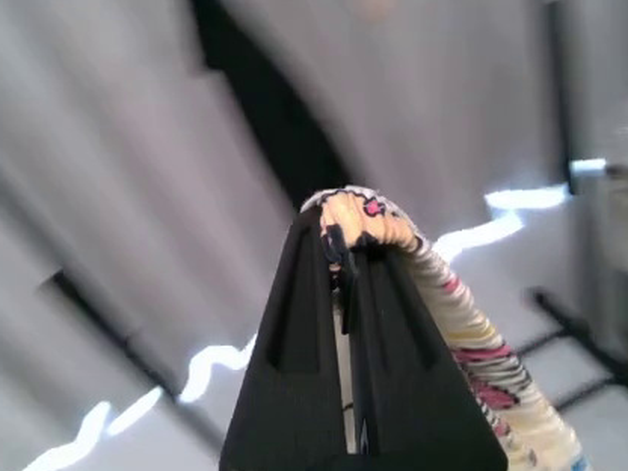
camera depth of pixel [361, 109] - 116 centimetres
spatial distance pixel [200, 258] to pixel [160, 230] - 13 centimetres
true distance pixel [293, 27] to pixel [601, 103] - 85 centimetres
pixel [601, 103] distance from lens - 131 centimetres
